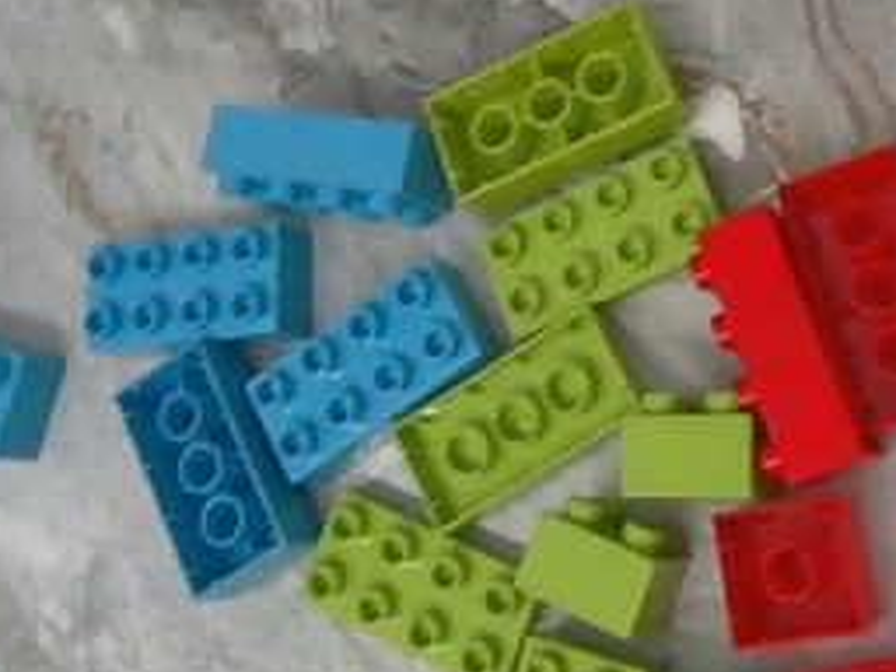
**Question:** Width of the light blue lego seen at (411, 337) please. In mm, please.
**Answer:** Approx. 30 mm.

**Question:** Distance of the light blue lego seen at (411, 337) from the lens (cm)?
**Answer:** Approx. 36.1 cm.

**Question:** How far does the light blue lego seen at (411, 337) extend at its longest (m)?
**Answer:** Approx. 0.067 m.

